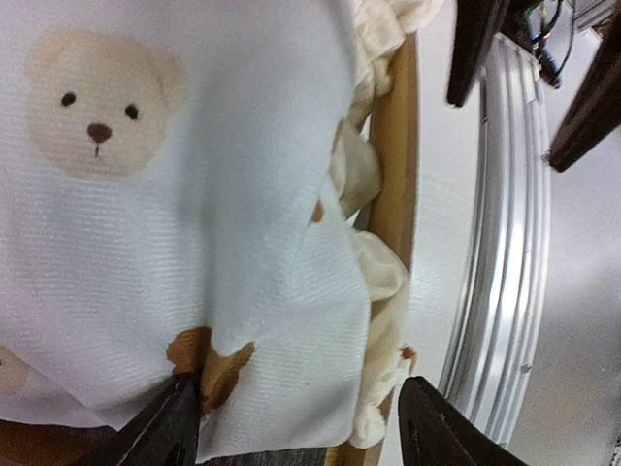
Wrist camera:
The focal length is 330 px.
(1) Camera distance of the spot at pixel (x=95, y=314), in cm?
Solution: Roughly 7 cm
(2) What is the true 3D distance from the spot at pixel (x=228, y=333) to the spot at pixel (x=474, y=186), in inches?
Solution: Roughly 12 in
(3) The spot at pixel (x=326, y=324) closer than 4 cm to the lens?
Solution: No
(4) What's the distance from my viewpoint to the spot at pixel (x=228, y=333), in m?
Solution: Roughly 0.08 m
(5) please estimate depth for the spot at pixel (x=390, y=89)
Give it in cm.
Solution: Roughly 18 cm
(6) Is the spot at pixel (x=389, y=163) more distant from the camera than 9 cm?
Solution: Yes
